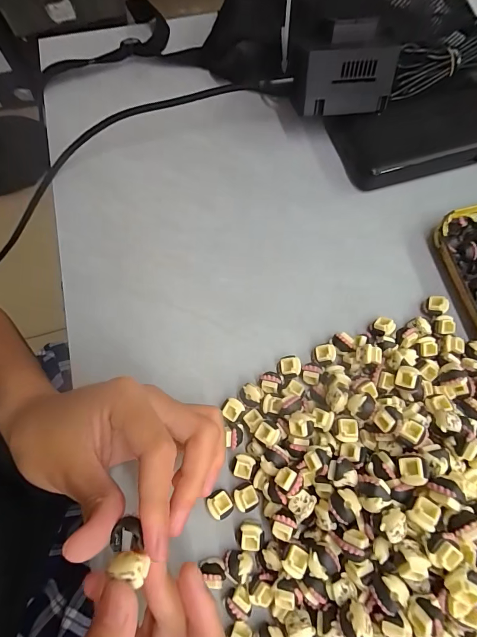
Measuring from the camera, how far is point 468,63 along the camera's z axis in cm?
32.2

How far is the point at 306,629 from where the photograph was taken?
16.8cm

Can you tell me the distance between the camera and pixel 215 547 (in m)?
0.20

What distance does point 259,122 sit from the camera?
1.112ft

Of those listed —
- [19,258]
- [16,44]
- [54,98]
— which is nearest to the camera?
[54,98]

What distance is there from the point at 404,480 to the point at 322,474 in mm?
44

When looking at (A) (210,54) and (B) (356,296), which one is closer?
(B) (356,296)

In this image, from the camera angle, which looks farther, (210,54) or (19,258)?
(19,258)

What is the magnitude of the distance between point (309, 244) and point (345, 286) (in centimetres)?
4.9

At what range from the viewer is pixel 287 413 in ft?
0.69

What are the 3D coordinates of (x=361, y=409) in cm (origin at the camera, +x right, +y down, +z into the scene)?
(7.5, 5.6, 19.8)

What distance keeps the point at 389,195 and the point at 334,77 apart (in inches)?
4.15

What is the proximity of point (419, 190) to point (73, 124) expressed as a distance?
359mm

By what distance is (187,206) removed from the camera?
0.30m

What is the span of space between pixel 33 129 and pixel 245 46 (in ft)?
4.77

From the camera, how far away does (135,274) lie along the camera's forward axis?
27.7 centimetres

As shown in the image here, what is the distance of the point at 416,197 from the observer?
1.003ft

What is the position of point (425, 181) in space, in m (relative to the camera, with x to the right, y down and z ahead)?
(0.172, -0.125, 0.310)

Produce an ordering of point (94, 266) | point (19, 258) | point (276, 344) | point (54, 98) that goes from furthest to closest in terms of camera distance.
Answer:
1. point (19, 258)
2. point (54, 98)
3. point (94, 266)
4. point (276, 344)

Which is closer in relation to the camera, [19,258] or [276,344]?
[276,344]

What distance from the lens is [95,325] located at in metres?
0.26

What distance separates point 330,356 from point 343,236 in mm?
114

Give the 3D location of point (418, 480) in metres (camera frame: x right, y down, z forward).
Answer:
(0.096, 0.087, 0.171)
